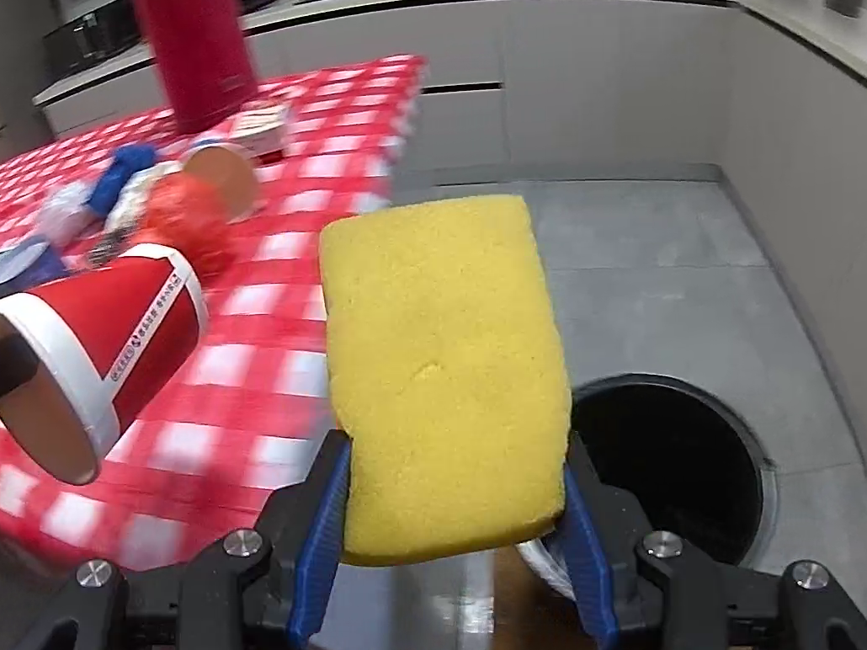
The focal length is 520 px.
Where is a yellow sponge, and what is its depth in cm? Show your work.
Position in the image: (445, 363)
Endpoints: (330, 389), (565, 369)
Size in pixels = √((565 - 330)² + (389 - 369)²) = 236 px
Actual size ≈ 5.5 cm
Distance = focal length × actual size / size in pixels = 520 × 5.5 / 236 = 12.1 cm
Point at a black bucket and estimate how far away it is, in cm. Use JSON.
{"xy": [661, 439], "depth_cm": 50.1}
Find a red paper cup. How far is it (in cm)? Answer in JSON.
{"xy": [109, 336], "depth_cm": 13.6}
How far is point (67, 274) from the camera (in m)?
0.35
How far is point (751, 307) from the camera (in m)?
1.40
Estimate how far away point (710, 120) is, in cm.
170.7
